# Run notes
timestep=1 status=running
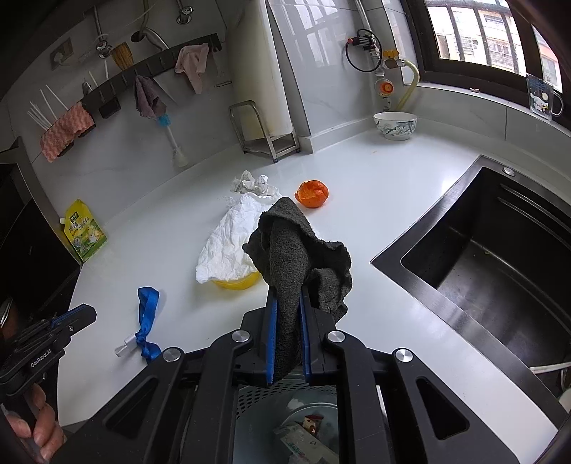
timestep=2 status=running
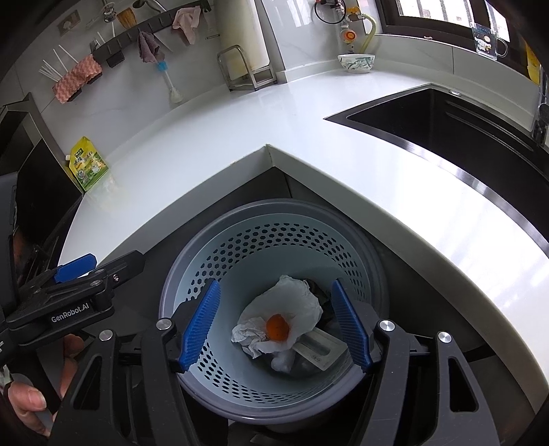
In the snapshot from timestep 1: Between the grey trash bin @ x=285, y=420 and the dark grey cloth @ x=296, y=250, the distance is 43.3 cm.
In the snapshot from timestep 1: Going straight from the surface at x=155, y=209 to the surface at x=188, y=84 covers 38.3 cm.
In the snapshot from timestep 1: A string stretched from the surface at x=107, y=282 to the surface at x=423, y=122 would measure 89.3 cm.
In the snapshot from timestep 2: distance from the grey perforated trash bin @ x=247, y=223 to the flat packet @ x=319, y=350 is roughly 21.6 cm
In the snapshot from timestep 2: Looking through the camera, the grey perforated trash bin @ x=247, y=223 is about 30.2 cm away.
